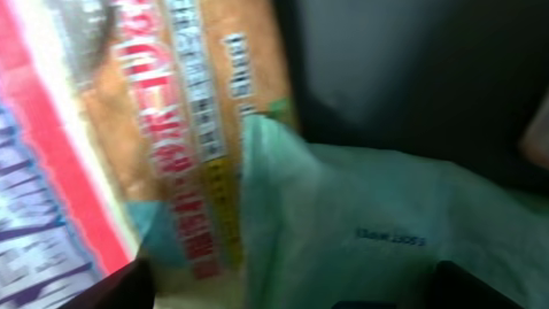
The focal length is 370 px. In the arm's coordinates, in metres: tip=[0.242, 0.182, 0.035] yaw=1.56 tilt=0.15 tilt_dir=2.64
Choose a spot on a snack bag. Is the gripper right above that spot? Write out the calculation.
Snack bag: pixel (26, 236)
Where the gripper would land: (284, 282)
Offset right in the image ≈ -0.055 m
Offset up in the image ≈ 0.019 m
Image right, in the arm's axes = (cos(yaw), sin(yaw)) = (cos(1.56), sin(1.56)) = (0.011, 1.000)
Image up, in the arm's axes = (-sin(yaw), cos(yaw)) = (-1.000, 0.011)
Move = offset right · image right + offset up · image up = -0.055 · (0.011, 1.000) + 0.019 · (-1.000, 0.011) = (-0.020, -0.055) m
Target = tip + move = (0.242, 0.182) + (-0.020, -0.055) = (0.222, 0.127) m
Distance to move = √((-0.020)² + (-0.055)²) = 0.059 m
Lined up (within 0.02 m)? 0.059 ≥ 0.02, so no
